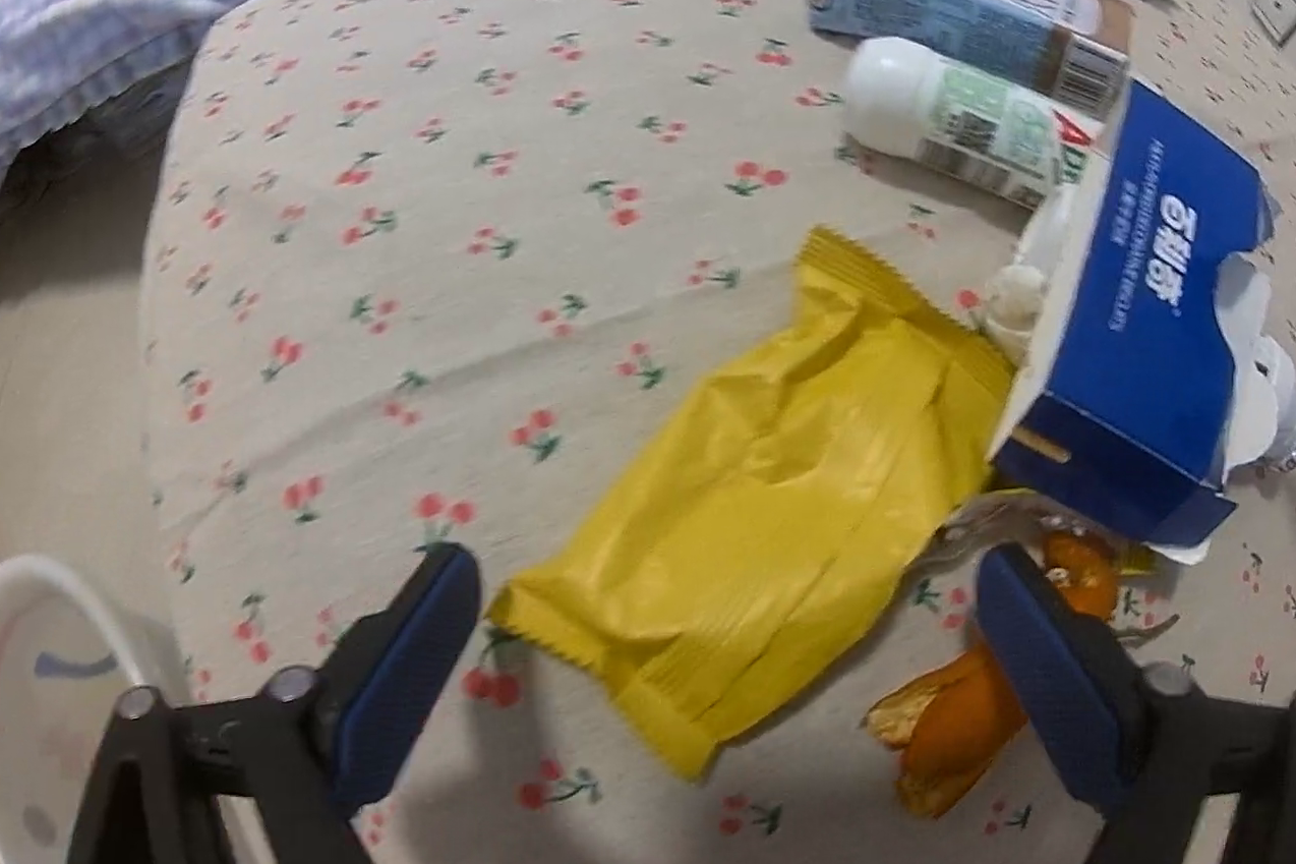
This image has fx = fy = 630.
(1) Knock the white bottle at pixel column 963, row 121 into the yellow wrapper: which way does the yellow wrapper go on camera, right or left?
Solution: left
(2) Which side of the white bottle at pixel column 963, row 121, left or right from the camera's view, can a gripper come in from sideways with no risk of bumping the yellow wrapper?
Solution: right
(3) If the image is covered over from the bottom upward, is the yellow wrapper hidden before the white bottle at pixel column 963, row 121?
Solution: yes
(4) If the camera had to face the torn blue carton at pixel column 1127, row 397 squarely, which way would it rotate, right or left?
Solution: right
